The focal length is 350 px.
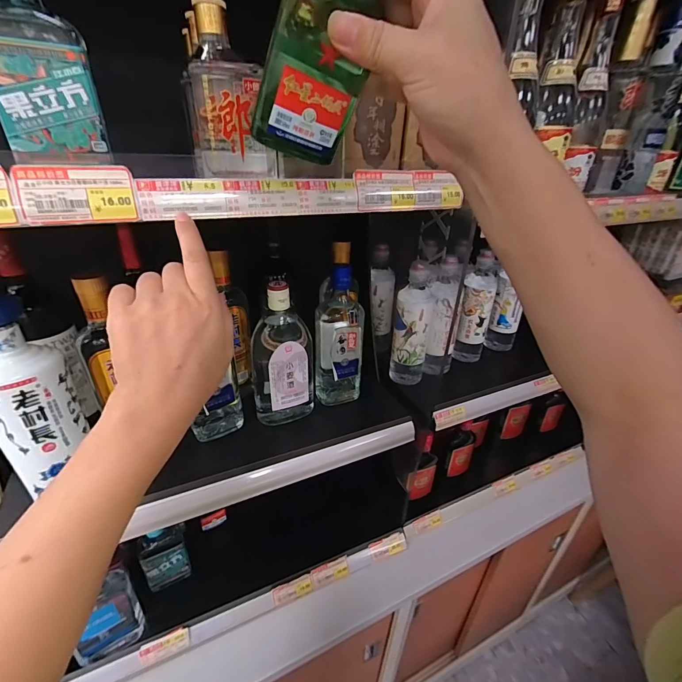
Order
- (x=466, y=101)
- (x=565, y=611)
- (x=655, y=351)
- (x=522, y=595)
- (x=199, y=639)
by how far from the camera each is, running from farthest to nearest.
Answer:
(x=565, y=611)
(x=522, y=595)
(x=199, y=639)
(x=655, y=351)
(x=466, y=101)

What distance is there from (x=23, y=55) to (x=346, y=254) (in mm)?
409

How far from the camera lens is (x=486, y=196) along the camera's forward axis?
0.22m

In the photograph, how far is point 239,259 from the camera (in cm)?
53.3

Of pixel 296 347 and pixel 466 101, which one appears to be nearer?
pixel 466 101

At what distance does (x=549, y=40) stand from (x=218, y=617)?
37.81 inches

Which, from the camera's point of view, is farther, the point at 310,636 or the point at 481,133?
the point at 310,636

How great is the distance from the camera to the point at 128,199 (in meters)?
0.27

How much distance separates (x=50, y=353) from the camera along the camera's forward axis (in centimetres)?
37.7

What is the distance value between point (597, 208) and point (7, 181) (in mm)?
700

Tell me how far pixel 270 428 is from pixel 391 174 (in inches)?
15.98

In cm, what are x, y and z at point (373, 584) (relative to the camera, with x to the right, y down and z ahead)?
(6.9, 52.1, 75.2)

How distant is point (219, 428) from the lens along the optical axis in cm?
53.1

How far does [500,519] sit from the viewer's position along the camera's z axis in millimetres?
833

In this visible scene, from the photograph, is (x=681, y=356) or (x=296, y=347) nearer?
(x=681, y=356)

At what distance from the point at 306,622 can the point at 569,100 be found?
1024 mm

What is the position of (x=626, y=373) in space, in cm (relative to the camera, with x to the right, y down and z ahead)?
(19.4, 2.2, 23.9)

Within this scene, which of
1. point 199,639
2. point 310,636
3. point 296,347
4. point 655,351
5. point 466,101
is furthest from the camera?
point 310,636

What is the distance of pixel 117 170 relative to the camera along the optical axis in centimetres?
26.5

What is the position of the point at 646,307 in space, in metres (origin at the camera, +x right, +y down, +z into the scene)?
(0.202, -0.022, 0.232)

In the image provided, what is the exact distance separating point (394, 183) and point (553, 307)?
20.6cm

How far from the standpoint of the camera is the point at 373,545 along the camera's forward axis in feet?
2.32

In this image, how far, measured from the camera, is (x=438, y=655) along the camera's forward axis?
1.16 m
